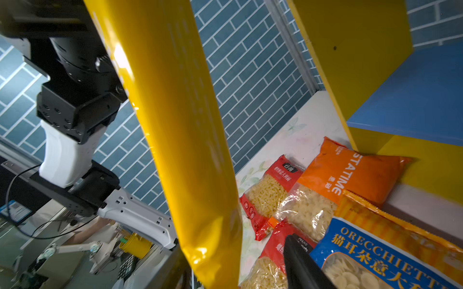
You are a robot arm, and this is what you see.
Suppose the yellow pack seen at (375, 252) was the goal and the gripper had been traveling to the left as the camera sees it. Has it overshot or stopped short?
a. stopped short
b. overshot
b
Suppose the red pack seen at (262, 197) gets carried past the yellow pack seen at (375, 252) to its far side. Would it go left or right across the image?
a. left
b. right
b
